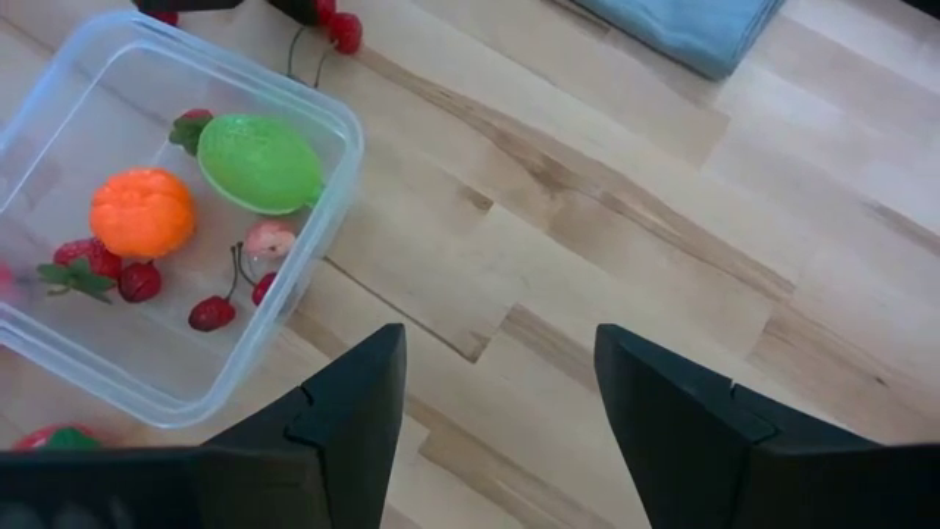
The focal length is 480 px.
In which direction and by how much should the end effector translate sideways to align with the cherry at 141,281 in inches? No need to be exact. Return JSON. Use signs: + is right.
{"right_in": -8}
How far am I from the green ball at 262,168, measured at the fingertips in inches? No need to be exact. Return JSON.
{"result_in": 8}
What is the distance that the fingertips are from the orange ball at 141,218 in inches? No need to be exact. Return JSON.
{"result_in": 9}
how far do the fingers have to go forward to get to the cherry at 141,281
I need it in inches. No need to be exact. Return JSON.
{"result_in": 6}
